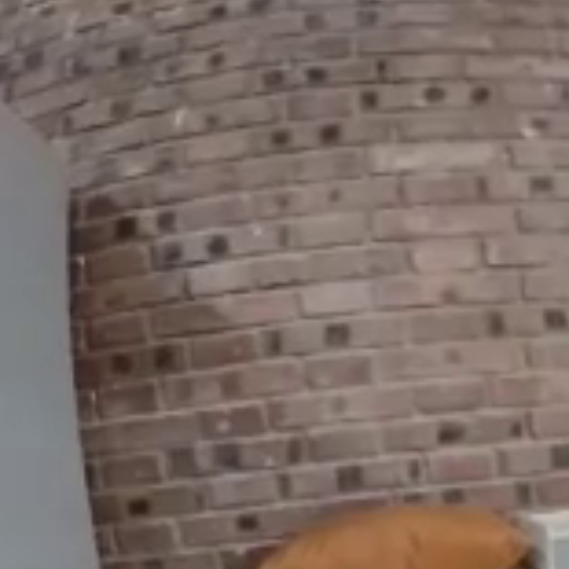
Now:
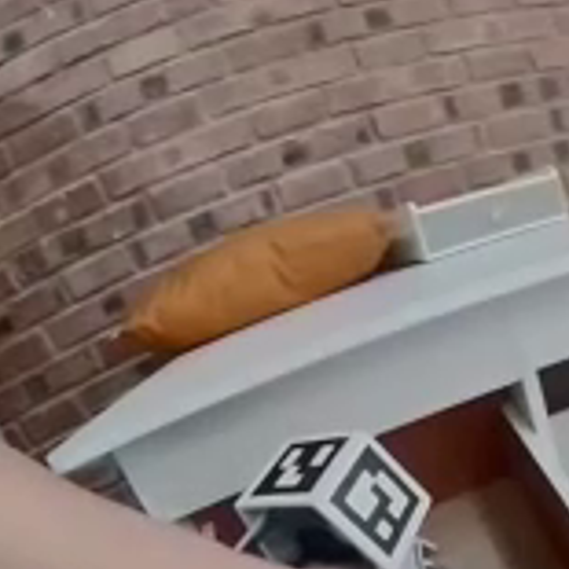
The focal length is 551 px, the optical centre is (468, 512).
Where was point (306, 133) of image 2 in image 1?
[466, 416]
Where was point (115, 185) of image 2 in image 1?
[279, 416]
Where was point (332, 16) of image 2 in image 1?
[514, 308]
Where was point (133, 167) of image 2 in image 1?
[300, 404]
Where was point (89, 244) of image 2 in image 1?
[241, 462]
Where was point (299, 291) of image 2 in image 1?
out of view
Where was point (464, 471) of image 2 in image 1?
out of view
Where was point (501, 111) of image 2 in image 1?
out of view
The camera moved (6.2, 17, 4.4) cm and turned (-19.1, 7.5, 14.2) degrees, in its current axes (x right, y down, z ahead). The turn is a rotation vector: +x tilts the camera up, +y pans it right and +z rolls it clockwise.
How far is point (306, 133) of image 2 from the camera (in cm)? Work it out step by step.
Same point in image 1: (466, 416)
Lens distortion: too large to triangulate
Estimated depth ≈ 74.4 cm
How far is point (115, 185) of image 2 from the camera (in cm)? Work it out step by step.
Same point in image 1: (279, 416)
Lens distortion: too large to triangulate
Estimated depth ≈ 68.4 cm
